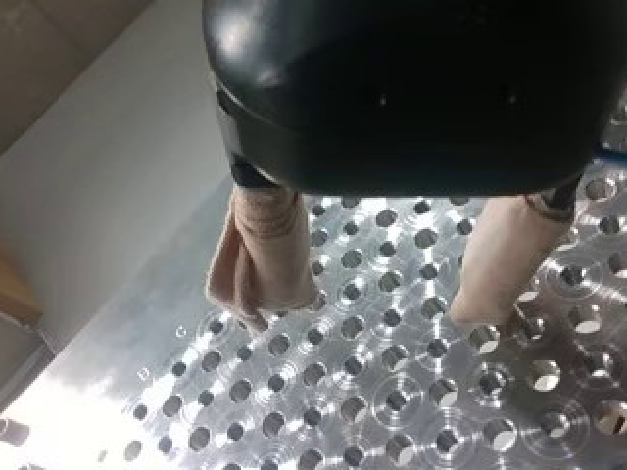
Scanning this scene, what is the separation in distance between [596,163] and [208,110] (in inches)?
61.81

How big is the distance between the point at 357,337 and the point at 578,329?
2.71 inches

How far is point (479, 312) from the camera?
0.154m

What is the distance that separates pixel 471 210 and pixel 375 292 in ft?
0.143

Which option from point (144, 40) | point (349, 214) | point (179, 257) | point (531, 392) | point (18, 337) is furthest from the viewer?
point (144, 40)

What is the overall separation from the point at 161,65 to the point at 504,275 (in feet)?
6.517

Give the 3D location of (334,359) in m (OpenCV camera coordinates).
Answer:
(0.007, 0.041, 0.195)

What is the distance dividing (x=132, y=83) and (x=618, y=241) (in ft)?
6.602

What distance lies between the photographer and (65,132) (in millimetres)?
2035

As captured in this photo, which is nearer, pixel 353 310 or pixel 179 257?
pixel 353 310

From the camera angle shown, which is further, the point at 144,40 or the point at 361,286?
the point at 144,40

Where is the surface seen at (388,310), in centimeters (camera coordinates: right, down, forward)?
(2.5, 2.5, 19.5)

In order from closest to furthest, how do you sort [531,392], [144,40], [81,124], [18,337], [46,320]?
1. [531,392]
2. [18,337]
3. [46,320]
4. [81,124]
5. [144,40]

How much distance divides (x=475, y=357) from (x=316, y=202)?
0.097 meters

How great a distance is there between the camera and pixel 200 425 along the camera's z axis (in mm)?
205

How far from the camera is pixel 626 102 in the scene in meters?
0.195

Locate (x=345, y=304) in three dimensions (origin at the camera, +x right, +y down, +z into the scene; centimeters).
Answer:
(1.1, 2.4, 20.5)

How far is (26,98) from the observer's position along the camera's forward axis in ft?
7.193

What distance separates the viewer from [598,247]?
17.1 centimetres

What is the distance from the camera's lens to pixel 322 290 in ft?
0.702

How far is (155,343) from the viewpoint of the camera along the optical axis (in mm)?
239

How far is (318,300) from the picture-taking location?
0.695 feet

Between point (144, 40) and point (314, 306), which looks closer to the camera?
point (314, 306)
